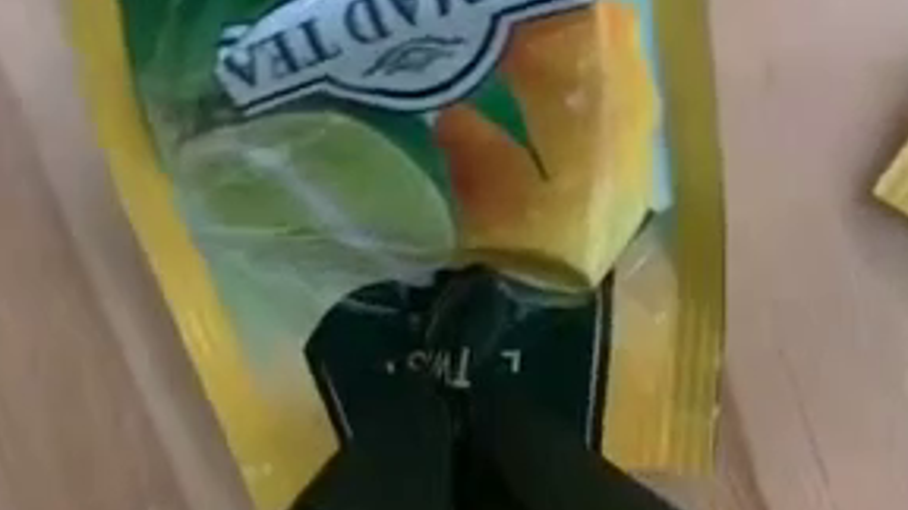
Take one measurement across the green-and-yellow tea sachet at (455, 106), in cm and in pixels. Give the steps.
Physical span ≈ 5.6 cm
Edge pixels: (107, 150), (710, 74)
Span in the image = √((710 − 107)² + (150 − 74)²) = 608 px
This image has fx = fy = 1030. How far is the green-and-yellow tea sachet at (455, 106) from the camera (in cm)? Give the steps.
Distance = focal length × physical span / span in the image = 1030 × 5.6 / 608 = 9.5 cm
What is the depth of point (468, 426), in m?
0.093
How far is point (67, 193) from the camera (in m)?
0.103
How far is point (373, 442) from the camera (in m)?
0.087
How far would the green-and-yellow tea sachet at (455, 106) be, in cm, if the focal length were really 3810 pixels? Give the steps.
Distance = focal length × physical span / span in the image = 3810 × 5.6 / 608 = 35.1 cm
